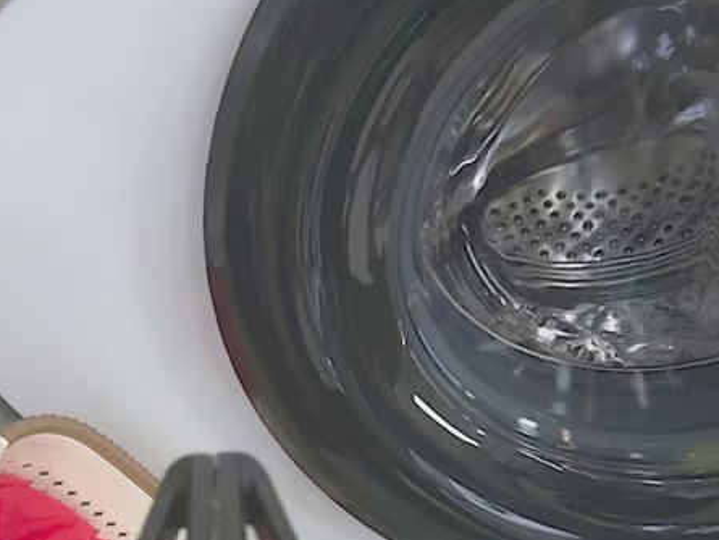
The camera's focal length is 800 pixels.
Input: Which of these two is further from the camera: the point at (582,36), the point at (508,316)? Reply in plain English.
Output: Of the point at (582,36) and the point at (508,316), the more distant from the viewpoint is the point at (508,316).
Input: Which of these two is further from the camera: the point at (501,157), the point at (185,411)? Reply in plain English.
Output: Of the point at (501,157) and the point at (185,411), the more distant from the viewpoint is the point at (185,411).
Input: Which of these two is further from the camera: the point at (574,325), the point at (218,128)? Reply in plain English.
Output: Of the point at (574,325) and the point at (218,128), the more distant from the viewpoint is the point at (574,325).
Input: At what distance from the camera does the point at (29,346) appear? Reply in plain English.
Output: The scene depth at the point at (29,346) is 534 mm.
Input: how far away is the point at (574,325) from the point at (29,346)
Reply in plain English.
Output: The distance of the point at (29,346) from the point at (574,325) is about 364 mm.
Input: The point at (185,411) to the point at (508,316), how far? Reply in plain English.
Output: The segment joining the point at (185,411) and the point at (508,316) has a length of 225 mm.
